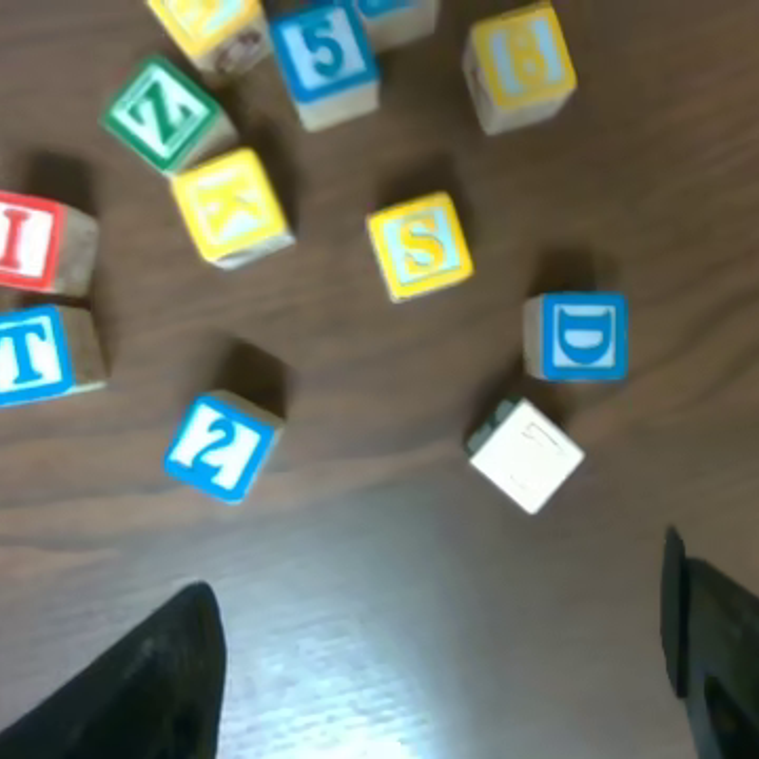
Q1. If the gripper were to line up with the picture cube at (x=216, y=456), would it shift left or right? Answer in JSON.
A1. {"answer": "left"}

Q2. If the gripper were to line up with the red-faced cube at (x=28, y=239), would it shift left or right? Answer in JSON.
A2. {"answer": "left"}

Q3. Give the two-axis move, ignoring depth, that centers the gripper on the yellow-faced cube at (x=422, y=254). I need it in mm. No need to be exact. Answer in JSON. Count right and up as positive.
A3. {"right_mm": -3, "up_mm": 11}

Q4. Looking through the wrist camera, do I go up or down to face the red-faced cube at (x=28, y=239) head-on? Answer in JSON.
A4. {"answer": "up"}

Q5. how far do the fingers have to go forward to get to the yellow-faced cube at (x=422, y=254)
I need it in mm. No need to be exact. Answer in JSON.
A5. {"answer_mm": 164}

